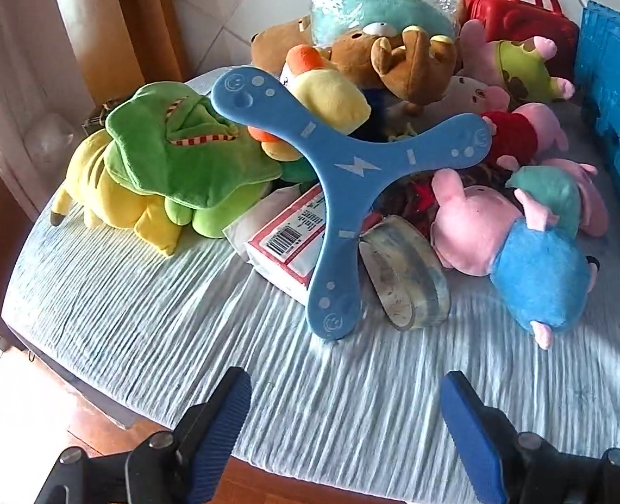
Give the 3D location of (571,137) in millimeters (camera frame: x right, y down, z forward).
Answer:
(530, -258, 509)

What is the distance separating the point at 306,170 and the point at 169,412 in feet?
0.990

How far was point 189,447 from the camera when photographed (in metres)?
0.072

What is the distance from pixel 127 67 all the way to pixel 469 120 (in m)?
1.112

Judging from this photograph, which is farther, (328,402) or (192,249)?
(192,249)

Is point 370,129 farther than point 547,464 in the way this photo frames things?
Yes

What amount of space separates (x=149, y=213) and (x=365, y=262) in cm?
28.8

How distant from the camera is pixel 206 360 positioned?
318 mm

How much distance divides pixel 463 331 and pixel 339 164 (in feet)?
0.653

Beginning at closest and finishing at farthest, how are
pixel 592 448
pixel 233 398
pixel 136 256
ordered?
pixel 233 398 → pixel 592 448 → pixel 136 256

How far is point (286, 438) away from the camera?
0.847ft

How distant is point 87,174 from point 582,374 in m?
0.683

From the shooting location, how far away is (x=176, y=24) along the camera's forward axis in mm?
856

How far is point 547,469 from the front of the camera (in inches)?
2.06

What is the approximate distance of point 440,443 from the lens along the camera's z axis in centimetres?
23.4

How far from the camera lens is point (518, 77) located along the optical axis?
16.58 inches

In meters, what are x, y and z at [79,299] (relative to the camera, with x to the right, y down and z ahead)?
(-0.337, 0.057, 0.399)

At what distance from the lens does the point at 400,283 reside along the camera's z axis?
10.62 inches

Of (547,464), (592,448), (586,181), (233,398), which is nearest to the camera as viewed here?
(547,464)

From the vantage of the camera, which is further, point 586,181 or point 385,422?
point 586,181

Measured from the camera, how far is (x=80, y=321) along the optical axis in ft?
1.228

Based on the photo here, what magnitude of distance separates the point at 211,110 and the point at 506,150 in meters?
0.367

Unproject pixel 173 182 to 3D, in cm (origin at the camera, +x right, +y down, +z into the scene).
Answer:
(-14.1, -7.4, 32.1)
